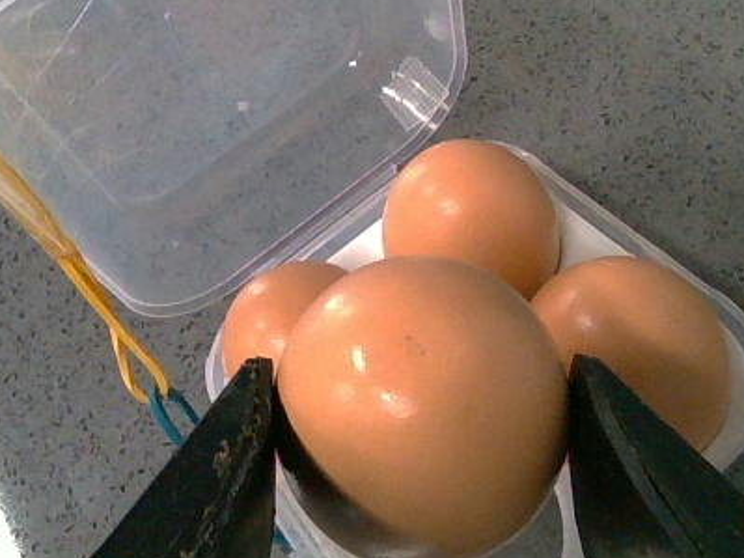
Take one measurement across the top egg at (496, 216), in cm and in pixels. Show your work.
Real span ≈ 3.7 cm
Edges: (391, 184), (559, 236)
Span in the image = sqrt((559 - 391)^2 + (236 - 184)^2) = 176 px
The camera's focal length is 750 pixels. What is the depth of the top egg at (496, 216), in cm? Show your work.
Depth = focal length * real span / span in the image = 750 * 3.7 / 176 = 15.8 cm
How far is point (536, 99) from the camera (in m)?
0.25
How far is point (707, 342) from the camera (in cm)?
13.2
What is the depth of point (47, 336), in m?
0.24
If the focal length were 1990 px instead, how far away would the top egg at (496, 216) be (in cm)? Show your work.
Depth = focal length * real span / span in the image = 1990 * 3.7 / 176 = 41.8 cm
